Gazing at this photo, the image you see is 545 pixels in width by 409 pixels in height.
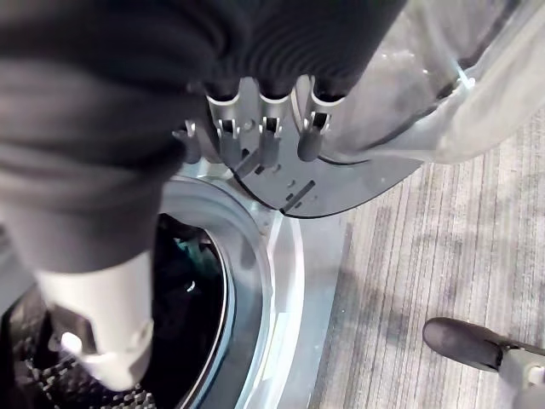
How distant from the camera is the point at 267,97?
4.84 inches

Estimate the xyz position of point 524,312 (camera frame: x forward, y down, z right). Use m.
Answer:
(0.445, 0.156, 0.435)

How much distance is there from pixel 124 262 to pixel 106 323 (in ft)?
0.06

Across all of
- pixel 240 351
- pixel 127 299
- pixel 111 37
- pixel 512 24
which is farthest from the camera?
pixel 240 351

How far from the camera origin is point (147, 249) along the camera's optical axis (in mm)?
71

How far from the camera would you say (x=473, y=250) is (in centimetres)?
49.7

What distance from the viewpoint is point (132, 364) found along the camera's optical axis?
8.4 centimetres

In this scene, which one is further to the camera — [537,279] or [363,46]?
[537,279]

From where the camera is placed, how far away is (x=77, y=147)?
48 millimetres

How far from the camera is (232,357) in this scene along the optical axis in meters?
0.37

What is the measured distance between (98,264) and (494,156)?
26.40 inches

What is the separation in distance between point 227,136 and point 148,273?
0.295 ft

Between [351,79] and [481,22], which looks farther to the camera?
[481,22]

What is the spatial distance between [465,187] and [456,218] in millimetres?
65

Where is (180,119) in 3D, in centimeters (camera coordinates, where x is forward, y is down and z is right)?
(6.1, -2.3, -2.0)

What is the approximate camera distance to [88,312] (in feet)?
0.22

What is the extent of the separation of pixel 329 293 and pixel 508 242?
1.084 ft

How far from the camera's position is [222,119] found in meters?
0.13

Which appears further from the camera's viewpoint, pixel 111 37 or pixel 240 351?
pixel 240 351

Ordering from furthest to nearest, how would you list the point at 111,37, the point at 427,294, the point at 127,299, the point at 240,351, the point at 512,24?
the point at 427,294 > the point at 240,351 > the point at 512,24 > the point at 127,299 > the point at 111,37

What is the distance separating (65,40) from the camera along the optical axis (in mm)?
40

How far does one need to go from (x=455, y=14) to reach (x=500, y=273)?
19.20 inches

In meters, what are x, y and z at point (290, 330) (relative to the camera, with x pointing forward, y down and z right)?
(0.402, 0.166, 0.037)
